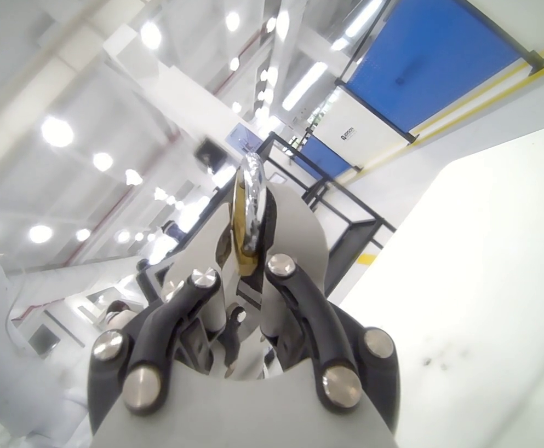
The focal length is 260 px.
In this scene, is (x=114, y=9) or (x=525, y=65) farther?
(x=114, y=9)

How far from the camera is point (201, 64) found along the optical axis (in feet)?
13.643

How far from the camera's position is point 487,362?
26.9 cm

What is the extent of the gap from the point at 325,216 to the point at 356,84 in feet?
5.720

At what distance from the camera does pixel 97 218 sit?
15.792 ft

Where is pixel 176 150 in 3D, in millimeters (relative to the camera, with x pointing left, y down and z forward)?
(2024, -1554, 5403)

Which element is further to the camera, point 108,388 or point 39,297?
point 39,297

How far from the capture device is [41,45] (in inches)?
89.65

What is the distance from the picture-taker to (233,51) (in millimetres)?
4574

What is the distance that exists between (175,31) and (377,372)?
171.86 inches

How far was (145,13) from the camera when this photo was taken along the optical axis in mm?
2498

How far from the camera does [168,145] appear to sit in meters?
5.122

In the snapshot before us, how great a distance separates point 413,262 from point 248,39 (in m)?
5.440

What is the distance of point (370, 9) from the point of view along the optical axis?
4.951m

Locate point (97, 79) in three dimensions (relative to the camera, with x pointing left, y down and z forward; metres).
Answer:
(2.126, -1.772, 2.919)

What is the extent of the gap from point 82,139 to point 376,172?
13.189 feet

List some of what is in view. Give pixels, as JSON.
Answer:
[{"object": "lock", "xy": [244, 230]}, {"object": "chrome shackle", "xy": [253, 184]}]

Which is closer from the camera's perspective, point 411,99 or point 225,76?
point 411,99
